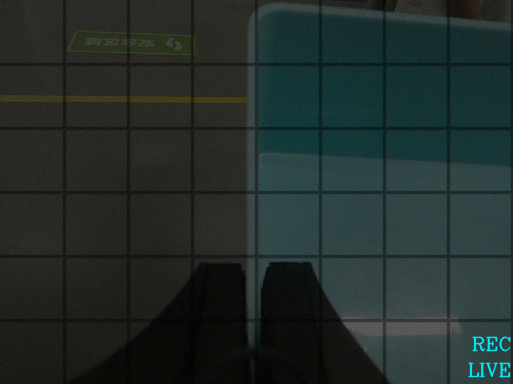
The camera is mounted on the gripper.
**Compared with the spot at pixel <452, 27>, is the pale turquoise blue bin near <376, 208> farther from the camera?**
yep

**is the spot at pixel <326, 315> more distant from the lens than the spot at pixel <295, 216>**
nope

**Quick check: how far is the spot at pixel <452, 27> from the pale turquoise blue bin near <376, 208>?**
133 millimeters

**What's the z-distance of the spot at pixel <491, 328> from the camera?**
203 millimeters

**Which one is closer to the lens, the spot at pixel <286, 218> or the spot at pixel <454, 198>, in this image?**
the spot at pixel <286, 218>

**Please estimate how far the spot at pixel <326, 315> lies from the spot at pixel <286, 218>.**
161 millimeters

